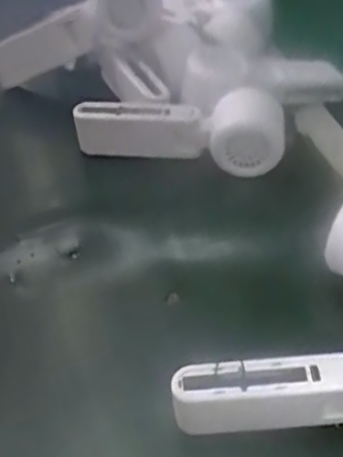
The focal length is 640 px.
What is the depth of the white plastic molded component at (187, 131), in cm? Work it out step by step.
Opposite edges: (76, 131), (285, 131)
Actual span ≈ 16.6 cm
Span in pixels = 285 − 76 = 209 px
Depth = focal length × actual span / span in pixels = 640 × 16.6 / 209 = 50.8 cm
